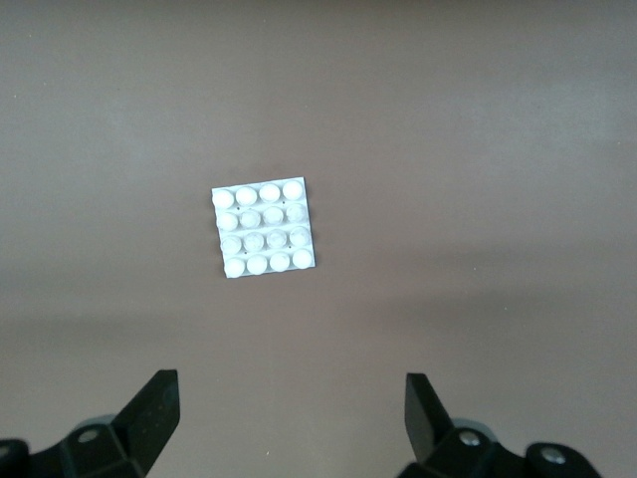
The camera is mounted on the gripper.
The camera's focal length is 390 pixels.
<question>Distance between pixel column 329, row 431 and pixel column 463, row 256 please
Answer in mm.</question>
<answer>338mm.</answer>
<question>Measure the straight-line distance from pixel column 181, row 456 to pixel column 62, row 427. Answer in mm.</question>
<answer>187mm.</answer>
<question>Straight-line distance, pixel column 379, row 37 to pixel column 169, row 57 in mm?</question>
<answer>279mm.</answer>
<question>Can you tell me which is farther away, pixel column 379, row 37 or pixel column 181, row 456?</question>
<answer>Pixel column 181, row 456.</answer>
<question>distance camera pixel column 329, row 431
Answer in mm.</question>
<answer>598mm.</answer>
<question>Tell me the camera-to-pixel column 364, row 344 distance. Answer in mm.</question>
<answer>576mm.</answer>
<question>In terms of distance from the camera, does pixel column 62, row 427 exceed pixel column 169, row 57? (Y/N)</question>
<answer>Y.</answer>
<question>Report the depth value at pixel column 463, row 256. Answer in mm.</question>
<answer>557mm.</answer>
